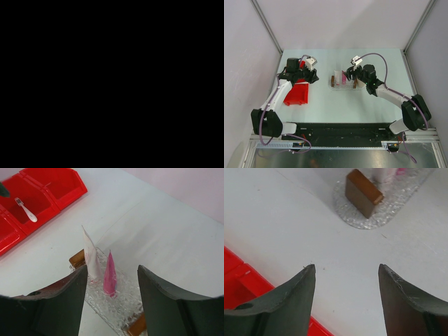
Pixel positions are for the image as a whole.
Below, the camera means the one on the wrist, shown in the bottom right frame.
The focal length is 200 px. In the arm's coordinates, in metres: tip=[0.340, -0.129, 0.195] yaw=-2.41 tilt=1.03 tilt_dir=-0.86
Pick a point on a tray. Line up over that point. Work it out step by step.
Tray: at (362, 218)
Going straight down, the gripper lands at: (343, 269)
Error right in the picture ≈ 0.033 m
Error up in the picture ≈ 0.087 m
Picture right, in the arm's axes = (cos(yaw), sin(yaw)) = (cos(-2.41), sin(-2.41)) = (-0.744, -0.668)
Picture up, in the arm's axes = (-sin(yaw), cos(yaw)) = (0.668, -0.744)
Move = error right * picture right + error up * picture up = 0.033 * (-0.744, -0.668) + 0.087 * (0.668, -0.744) = (0.034, -0.087) m
Target = tip + move = (0.340, -0.129) + (0.034, -0.087) = (0.374, -0.216) m
Length of the move = sqrt(0.034^2 + (-0.087)^2) = 0.093 m
Lined up before moving (within 0.02 m)? 0.093 >= 0.02, so no
